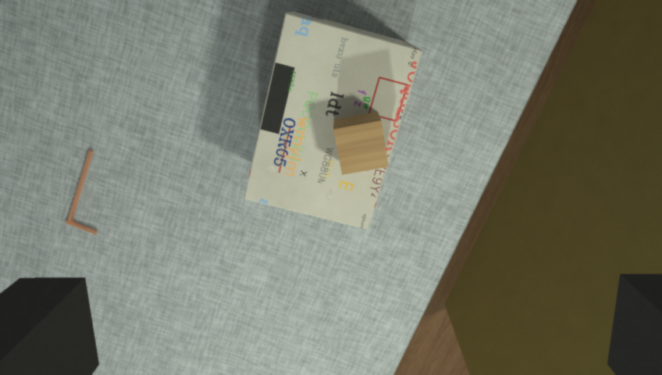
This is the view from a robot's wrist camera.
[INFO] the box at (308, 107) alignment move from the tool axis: 27 millimeters to the left, 1 millimeter up
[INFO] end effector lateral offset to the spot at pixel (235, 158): 99 millimeters to the left
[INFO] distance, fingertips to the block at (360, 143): 258 millimeters
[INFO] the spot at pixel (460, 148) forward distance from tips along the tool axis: 381 millimeters
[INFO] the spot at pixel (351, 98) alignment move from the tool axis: 3 millimeters to the right, 8 millimeters up
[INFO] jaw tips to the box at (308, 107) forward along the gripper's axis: 288 millimeters
